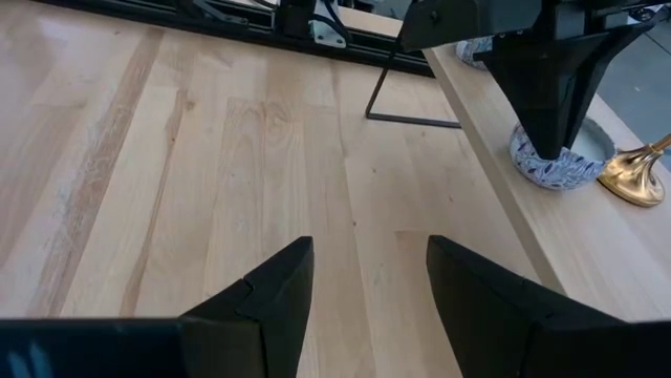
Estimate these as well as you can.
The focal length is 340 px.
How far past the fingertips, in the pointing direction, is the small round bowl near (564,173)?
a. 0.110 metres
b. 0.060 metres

a.

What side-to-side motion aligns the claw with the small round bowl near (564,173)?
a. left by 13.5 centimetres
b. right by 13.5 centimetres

b.

